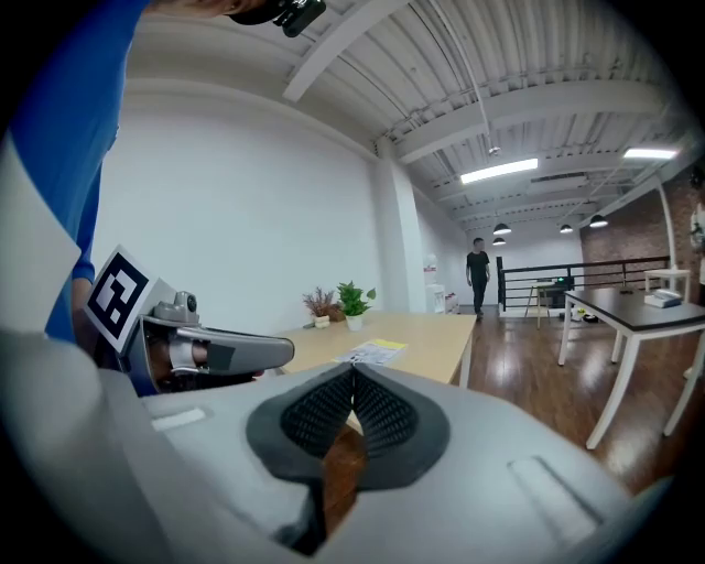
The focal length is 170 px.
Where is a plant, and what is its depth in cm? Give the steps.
Position in the image: (320, 302)
Edges: (303, 297), (331, 306)
Span in the image = sqrt((331 - 303)**2 + (306 - 297)**2) = 29 px
True span ~ 19.1 cm
Distance from the camera = focal length * true span / span in the image = 170 * 19.1 / 29 = 112.0 cm
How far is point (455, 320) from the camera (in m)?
0.913
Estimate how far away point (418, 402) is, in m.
0.061
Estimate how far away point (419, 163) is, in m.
2.475
